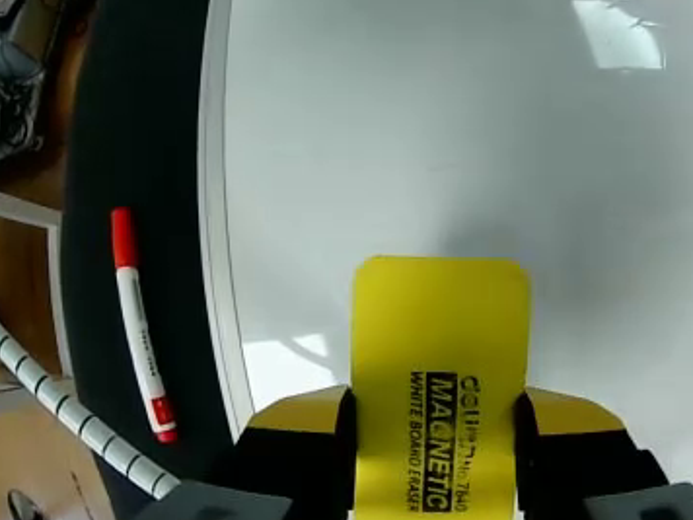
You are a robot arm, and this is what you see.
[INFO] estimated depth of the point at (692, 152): 19.0 centimetres.
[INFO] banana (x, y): No banana in this image.
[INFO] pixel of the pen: (139, 326)
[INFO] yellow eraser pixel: (437, 411)
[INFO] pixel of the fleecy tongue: Can't see any fleecy tongue.
